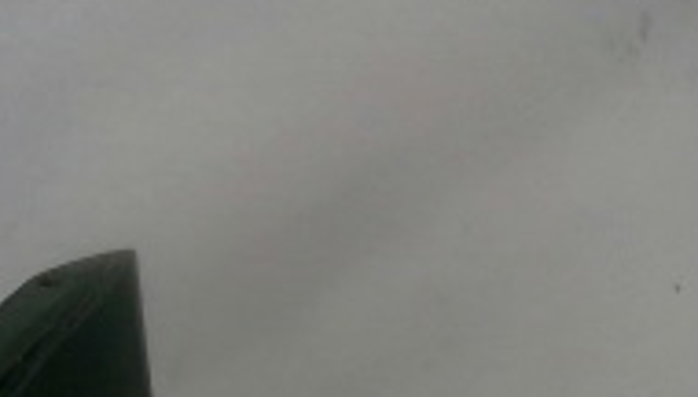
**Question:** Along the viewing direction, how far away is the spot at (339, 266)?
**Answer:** 20.6 cm

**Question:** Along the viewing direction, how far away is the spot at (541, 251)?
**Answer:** 20.9 cm

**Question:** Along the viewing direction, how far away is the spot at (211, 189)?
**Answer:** 20.3 cm

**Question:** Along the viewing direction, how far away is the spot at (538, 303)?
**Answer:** 21.0 cm

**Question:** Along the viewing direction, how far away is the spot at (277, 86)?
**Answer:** 20.3 cm

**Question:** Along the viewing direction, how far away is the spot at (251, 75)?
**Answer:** 20.2 cm

